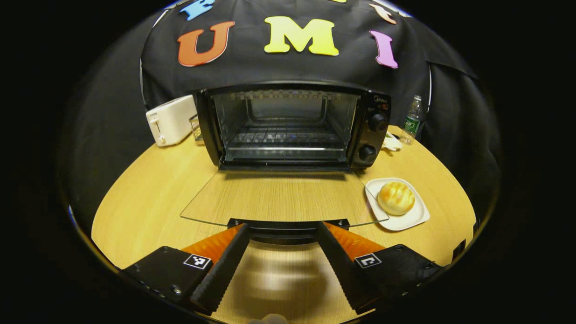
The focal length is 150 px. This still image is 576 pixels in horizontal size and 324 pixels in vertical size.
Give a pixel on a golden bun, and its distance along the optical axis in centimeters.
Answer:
(395,197), 18.3 centimeters

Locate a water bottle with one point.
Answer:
(412, 119)

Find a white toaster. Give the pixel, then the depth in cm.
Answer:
(171, 120), 32.9 cm

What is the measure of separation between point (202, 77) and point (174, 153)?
39.6 cm

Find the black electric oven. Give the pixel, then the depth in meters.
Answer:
[287,127], 0.369 meters

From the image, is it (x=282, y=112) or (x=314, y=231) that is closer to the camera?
(x=314, y=231)

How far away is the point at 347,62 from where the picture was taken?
18.26 inches

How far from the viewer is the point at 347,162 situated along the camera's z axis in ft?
0.89

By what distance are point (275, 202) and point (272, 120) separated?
0.877ft

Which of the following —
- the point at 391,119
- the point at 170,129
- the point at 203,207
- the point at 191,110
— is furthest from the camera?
the point at 391,119

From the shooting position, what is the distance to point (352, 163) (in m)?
0.27

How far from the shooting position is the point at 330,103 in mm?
346

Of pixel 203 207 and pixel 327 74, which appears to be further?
pixel 327 74

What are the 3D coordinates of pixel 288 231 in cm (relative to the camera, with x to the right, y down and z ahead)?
(0.0, 8.5, 14.4)

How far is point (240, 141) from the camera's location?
0.988 feet

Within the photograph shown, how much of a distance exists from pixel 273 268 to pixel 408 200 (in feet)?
0.75

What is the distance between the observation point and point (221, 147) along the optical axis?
0.25 m

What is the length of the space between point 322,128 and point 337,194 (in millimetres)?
192

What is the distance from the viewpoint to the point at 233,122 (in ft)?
0.96

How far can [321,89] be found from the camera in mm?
187

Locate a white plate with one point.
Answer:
[417,217]

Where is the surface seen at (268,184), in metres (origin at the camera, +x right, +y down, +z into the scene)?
(-0.035, 0.047, 0.268)

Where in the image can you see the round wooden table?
[142, 211]
